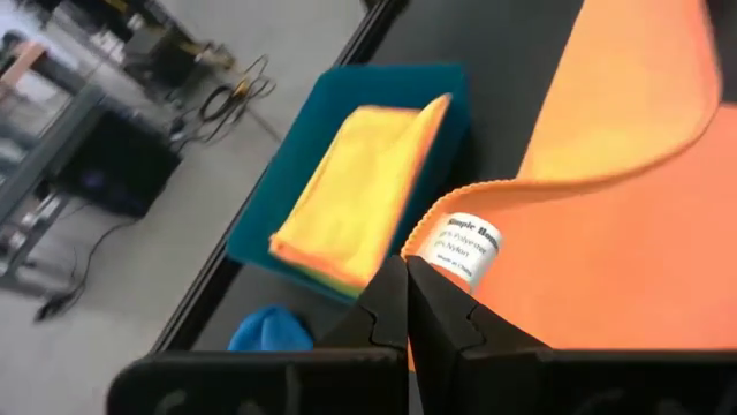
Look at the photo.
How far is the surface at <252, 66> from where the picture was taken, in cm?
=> The camera is 253.5 centimeters from the surface at <252, 66>.
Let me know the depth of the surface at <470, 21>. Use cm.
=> 49.4 centimeters, roughly.
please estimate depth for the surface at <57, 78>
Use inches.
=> Maybe 81.9 inches.
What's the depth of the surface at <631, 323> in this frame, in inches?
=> Approximately 10.3 inches.
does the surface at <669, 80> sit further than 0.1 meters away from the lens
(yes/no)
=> Yes
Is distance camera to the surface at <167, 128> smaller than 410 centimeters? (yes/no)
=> Yes
